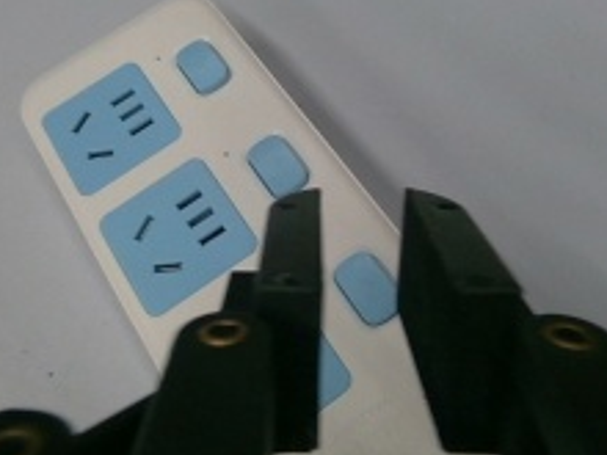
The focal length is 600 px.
- I want the one farther from the camera, the strip at pixel (133, 139) or the point at (420, 288).
= strip at pixel (133, 139)
- Please give distance of the strip at pixel (133, 139) from the point at (600, 227). [centimetres] Leave out the unit.
= 13.9
- Give me the range from the camera to the point at (566, 255). [centimetres] Leave out the unit.
= 17.5
- How distant is the point at (379, 81) from the point at (395, 199) in centimetres? Leave out the unit.
= 4.3
- I need the actual distance from the point at (566, 255) to the point at (224, 73), not the on-screen one. [centimetres] Leave out the unit.
= 11.3
- The point at (382, 412) to the point at (420, 288), how far in centimetres? Leave out the unit.
= 6.1
- Can you tell how far the point at (379, 81) is from the camera in centimetres? Leave out the unit.
= 20.2
